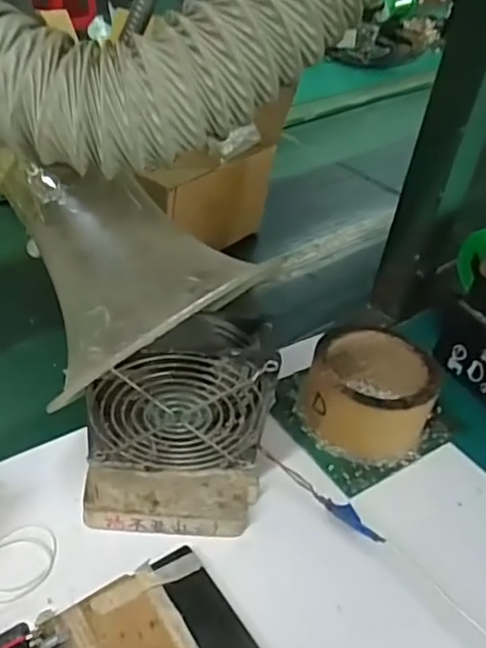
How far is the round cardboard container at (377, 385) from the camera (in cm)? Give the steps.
Edges: (299, 393), (439, 393)
Real size ≈ 11.2 cm
Apparent size = 439 - 299 = 140 px
Focal length ≈ 600 px
Distance = focal length · real size / apparent size = 600 · 11.2 / 140 = 48.0 cm
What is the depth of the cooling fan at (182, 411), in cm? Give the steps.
Edges: (195, 314), (195, 536)
Real size ≈ 14.5 cm
Apparent size = 536 - 314 = 222 px
Distance = focal length · real size / apparent size = 600 · 14.5 / 222 = 39.2 cm
